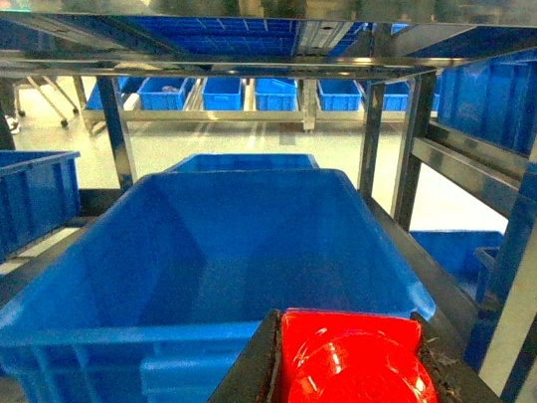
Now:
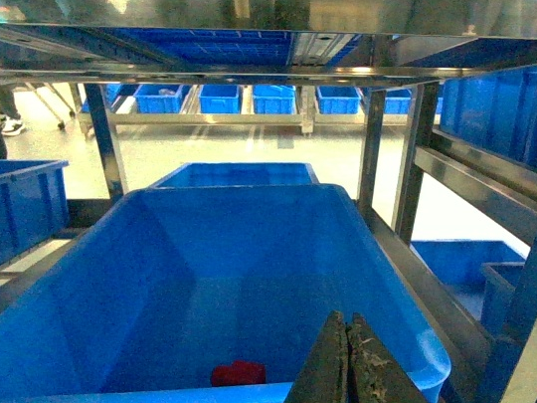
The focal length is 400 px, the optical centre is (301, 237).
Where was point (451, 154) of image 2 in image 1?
[448, 144]
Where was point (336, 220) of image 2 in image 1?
[337, 202]
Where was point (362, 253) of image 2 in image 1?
[360, 227]
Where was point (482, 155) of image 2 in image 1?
[477, 144]
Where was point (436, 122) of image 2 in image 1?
[433, 115]
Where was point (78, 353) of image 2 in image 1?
[104, 315]
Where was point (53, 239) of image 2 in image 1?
[65, 227]
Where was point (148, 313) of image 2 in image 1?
[162, 288]
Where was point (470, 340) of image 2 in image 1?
[461, 311]
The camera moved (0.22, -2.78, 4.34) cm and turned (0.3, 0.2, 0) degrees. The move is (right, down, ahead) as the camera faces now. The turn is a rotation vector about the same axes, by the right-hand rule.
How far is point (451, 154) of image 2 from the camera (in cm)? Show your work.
In image 1: (448, 144)
Lens distortion: small
Without the rotation = (448, 144) rotated by (-0.3, -0.2, 0) degrees = (446, 146)
Shift in y = 146 − 154 = -8 px, too small to triangulate
Depth by eye ≈ 88.0 cm
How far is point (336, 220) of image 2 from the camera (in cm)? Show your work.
In image 1: (337, 202)
Lens distortion: small
Without the rotation = (337, 202) rotated by (-0.3, -0.2, 0) degrees = (336, 204)
Shift in y = 204 − 220 = -16 px
Pixels from centre = 204 − 237 = -33 px
Depth = (focal length × move down − pixels from centre × move ahead) ÷ shift = (400 × (-2.78) − (-33) × 4.34) ÷ (-16) = (-1112 − (-143.22)) ÷ (-16) = -968.78 ÷ (-16) = 60.5 cm
